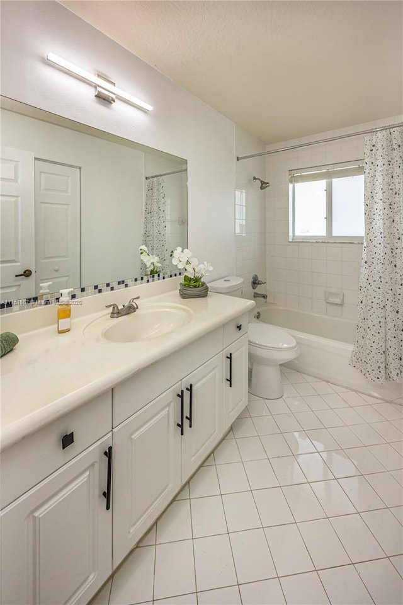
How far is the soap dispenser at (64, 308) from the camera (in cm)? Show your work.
Edge pixels: (65, 289), (63, 333)
True size: about 18.5 cm
Size in the image = sqrt((65 - 63)^2 + (333 - 289)^2) = 44 px
Focal length: about 280 px
Distance from the camera = focal length * true size / size in the image = 280 * 18.5 / 44 = 117.7 cm
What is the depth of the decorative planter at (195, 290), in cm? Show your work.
Edge pixels: (178, 291), (208, 290)
True size: about 18.9 cm
Size in the image = sqrt((208 - 178)^2 + (291 - 290)^2) = 30 px
Distance from the camera = focal length * true size / size in the image = 280 * 18.9 / 30 = 176.4 cm
